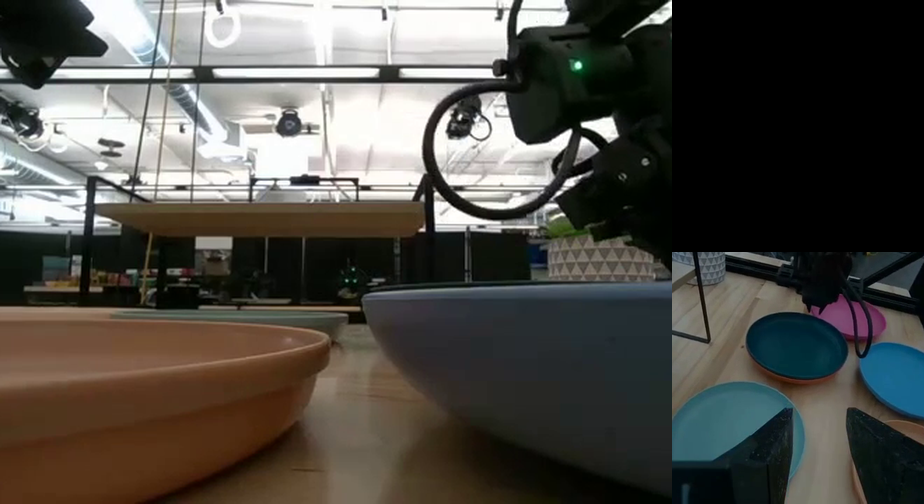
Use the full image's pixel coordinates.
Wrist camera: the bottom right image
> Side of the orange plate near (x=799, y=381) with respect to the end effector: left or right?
With respect to the fingers, the orange plate near (x=799, y=381) is located on the left.
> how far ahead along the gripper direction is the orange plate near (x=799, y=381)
The fingertips would draw even with the orange plate near (x=799, y=381) after a forward move of 279 mm.
